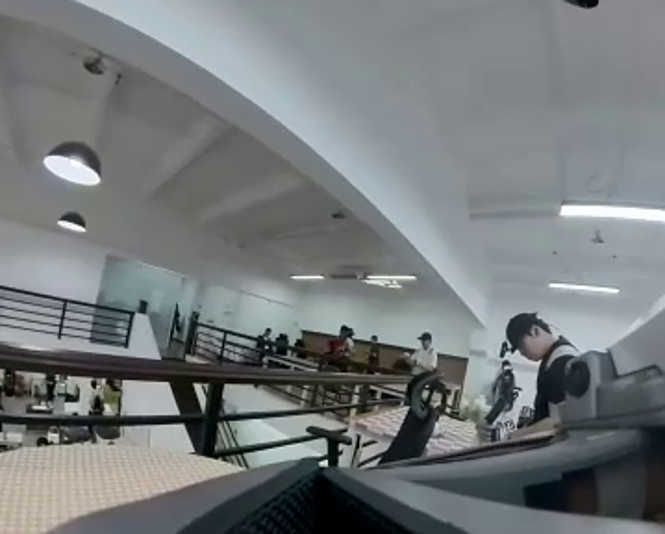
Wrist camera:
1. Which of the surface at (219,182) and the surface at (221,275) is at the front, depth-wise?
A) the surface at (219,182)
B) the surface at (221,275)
A
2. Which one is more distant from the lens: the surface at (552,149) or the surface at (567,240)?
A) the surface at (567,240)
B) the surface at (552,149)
A
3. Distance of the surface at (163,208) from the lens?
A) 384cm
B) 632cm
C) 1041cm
B
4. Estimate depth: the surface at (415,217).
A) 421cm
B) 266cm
B
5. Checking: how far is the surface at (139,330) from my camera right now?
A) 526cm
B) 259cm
A
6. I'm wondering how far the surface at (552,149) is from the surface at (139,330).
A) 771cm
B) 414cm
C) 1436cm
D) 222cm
A
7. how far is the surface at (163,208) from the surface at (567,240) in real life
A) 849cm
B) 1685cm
A
